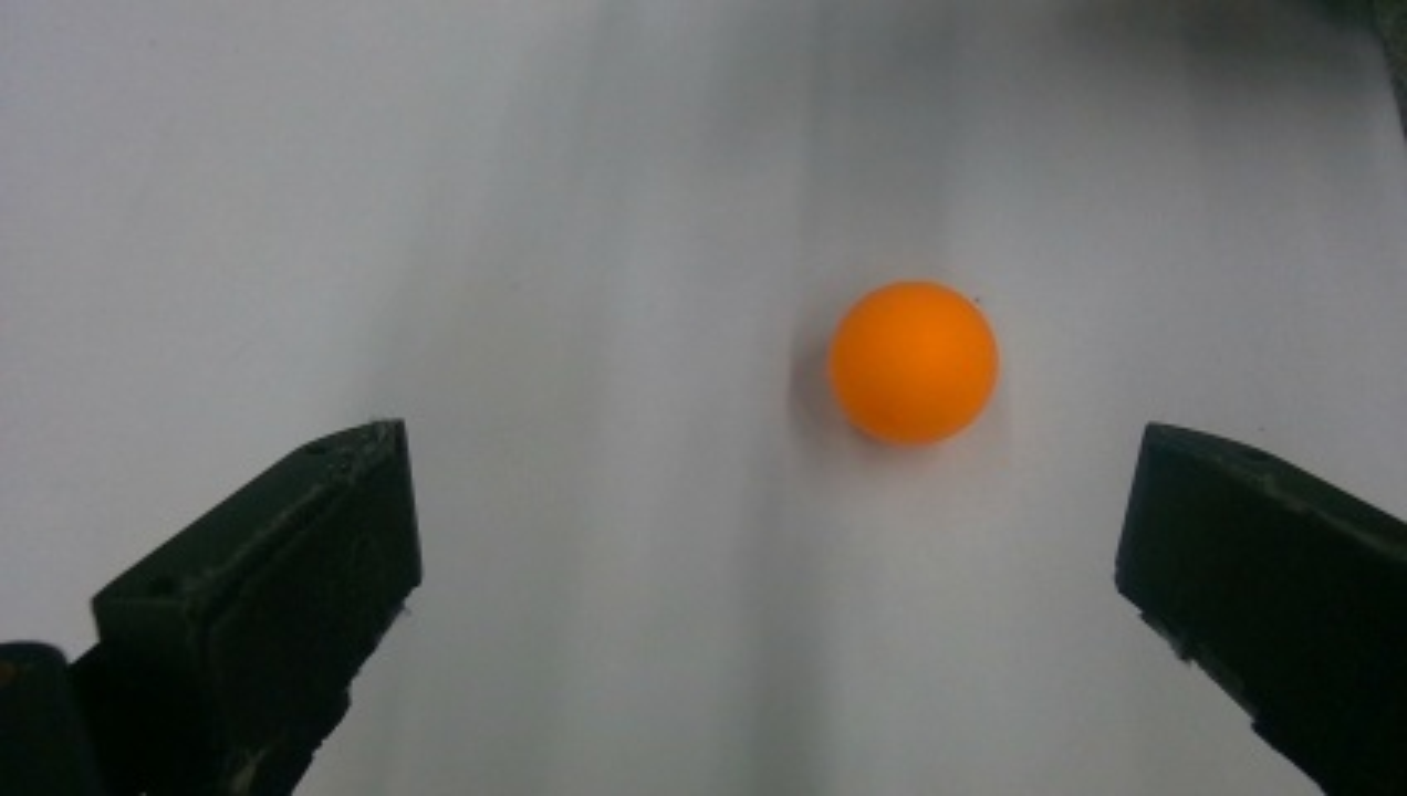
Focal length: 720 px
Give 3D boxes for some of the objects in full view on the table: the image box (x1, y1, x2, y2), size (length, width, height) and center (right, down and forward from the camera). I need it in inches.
orange ball: [830, 282, 999, 444], [1.4, 1.4, 1.4], [2.0, -0.2, 7.1] in

